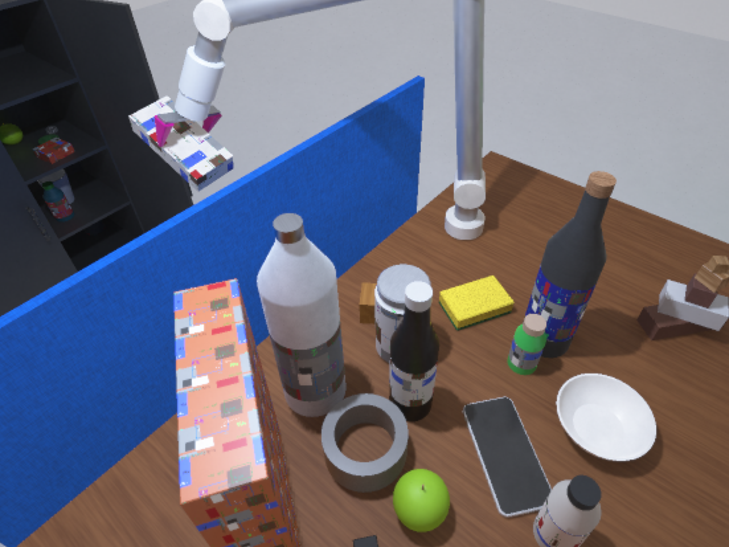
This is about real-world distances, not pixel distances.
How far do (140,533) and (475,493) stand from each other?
0.399 meters

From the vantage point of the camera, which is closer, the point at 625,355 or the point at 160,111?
the point at 625,355

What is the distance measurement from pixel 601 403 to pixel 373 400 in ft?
1.048

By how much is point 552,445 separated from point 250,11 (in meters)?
0.743

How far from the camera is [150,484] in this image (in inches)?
25.66

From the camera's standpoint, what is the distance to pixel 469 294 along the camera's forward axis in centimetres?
82.0

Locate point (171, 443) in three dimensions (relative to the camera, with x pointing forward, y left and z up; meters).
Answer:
(0.689, 0.254, -0.223)

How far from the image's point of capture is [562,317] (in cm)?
69.5

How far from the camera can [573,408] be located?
698mm

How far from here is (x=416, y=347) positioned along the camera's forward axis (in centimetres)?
59.0

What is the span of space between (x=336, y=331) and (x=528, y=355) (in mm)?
283

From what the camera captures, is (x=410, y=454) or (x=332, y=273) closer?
(x=332, y=273)

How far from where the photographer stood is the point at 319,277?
0.546m

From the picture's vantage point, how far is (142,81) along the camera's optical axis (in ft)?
4.529

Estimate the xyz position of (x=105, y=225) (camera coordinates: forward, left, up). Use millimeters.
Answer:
(2027, 1017, 189)

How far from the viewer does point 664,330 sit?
0.764m
